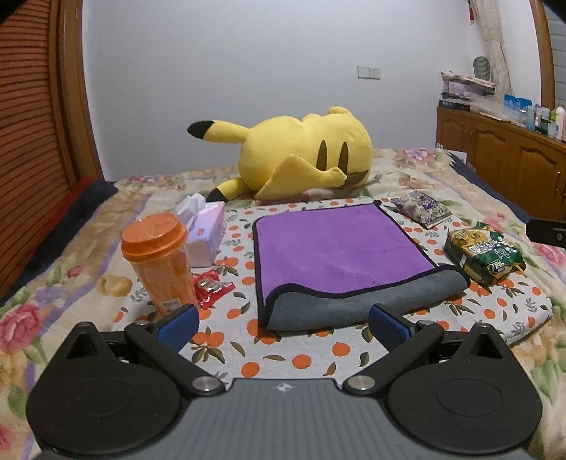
Tell me the distance from the camera to the point at column 438, row 285. A rough figure will do. 32 cm
Looking at this photo, what's the depth of the point at column 406, row 86? A rough figure will do. 152 cm
What's the camera's distance to the point at column 211, row 110? A rough figure will do. 152 cm
closest to cam between the point at column 262, row 153 and the point at column 235, row 229? The point at column 235, row 229
Where along the depth axis is the point at column 346, row 207, counting from the camera? A rough figure will do. 60 cm
At what distance from the camera does the point at column 325, row 265 appear? A rough figure will do. 41 cm
